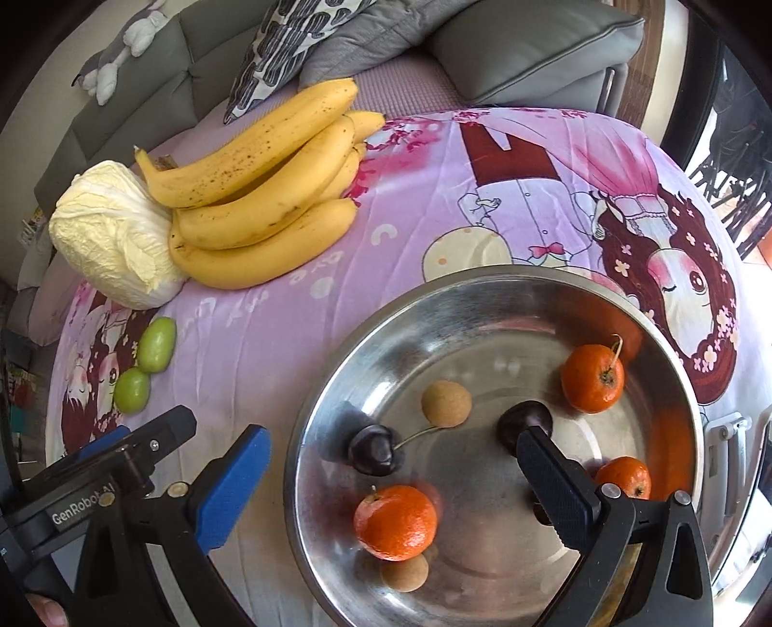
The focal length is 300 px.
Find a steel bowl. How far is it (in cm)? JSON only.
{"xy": [500, 329], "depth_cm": 16.7}
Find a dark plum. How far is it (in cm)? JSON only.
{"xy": [526, 414], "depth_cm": 13.5}
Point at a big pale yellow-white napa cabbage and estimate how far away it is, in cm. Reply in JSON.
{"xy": [143, 275], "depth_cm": 16.3}
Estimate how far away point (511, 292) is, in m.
0.153
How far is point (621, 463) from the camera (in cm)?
11.1
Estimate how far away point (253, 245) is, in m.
0.207
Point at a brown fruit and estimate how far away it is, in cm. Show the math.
Position in the image: (446, 401)
Edges: (421, 403), (471, 403)
Size in pixels = 471 − 421 = 50 px
Real size ≈ 2.6 cm
Depth = focal length × real size / size in pixels = 300 × 2.6 / 50 = 15.6 cm
